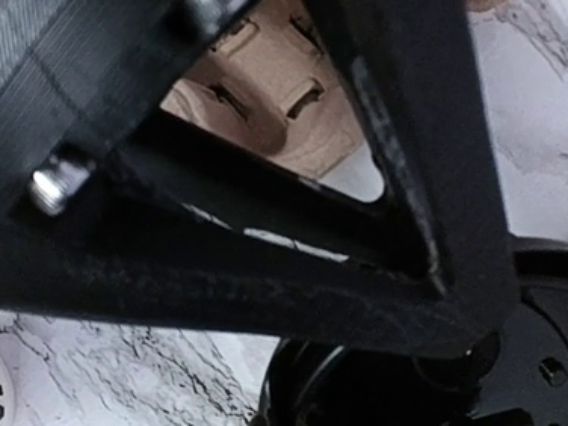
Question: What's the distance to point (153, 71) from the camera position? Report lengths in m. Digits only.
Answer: 0.042

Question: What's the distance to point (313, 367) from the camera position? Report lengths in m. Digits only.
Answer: 0.102

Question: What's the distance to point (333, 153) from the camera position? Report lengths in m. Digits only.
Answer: 0.167

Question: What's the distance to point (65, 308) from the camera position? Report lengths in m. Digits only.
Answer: 0.050

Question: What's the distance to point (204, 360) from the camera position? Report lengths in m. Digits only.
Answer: 0.206

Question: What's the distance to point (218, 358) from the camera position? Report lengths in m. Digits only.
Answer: 0.206

